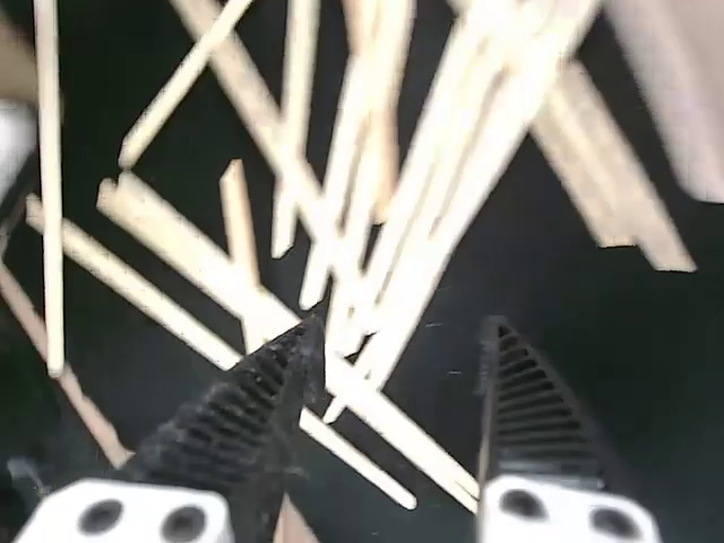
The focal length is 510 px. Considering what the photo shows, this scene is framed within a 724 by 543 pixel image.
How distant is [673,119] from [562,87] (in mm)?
43

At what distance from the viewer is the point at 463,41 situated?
7.29 inches

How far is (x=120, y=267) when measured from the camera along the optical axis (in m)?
0.196

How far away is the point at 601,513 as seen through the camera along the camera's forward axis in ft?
0.236

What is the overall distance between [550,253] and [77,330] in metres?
0.188

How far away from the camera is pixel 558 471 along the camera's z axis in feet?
0.266

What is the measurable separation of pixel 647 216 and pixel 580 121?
0.048 metres

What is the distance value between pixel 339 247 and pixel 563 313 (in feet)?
0.314

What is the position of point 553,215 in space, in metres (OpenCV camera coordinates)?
(0.078, -0.019, 0.201)

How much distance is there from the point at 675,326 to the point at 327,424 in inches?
5.96

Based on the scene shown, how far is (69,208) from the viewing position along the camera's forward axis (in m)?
0.191

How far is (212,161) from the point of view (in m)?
0.190

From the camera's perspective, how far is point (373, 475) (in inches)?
8.63

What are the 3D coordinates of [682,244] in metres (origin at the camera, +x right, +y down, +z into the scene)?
(0.132, -0.008, 0.208)

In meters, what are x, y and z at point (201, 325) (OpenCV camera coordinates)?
(-0.061, 0.024, 0.203)

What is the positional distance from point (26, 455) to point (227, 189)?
5.39 inches

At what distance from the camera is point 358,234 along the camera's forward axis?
0.198 meters

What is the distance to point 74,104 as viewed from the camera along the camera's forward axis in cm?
18.3
